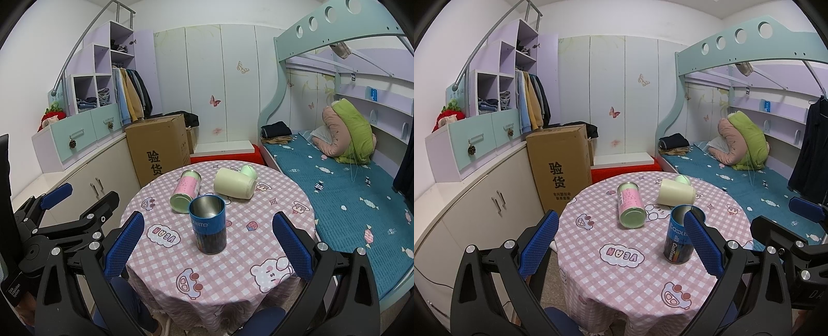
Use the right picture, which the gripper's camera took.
whether the point at <658, 173> is farther from the viewer than the cream cup near <675, 195>
True or false?
True

I want to know how far the point at <696, 258> is from the camera. Use a full sentence.
The point at <696, 258> is at a depth of 26.9 centimetres.

camera-to-point at <696, 90> minus camera-to-point at <658, 212>? Use a full sentence.
Depth-wise, the point at <696, 90> exceeds the point at <658, 212> by 124.5 centimetres.

Does the pink can near <630, 205> lie farther from the camera than the point at <665, 282>? True or false?
True

Depth reading at the point at <686, 127>? Use a full sentence.
The point at <686, 127> has a depth from the camera of 184.7 centimetres.

Tell me the distance from the viewpoint to the point at <613, 168>. Use a full sentence.
Looking through the camera, the point at <613, 168> is about 154.8 centimetres away.

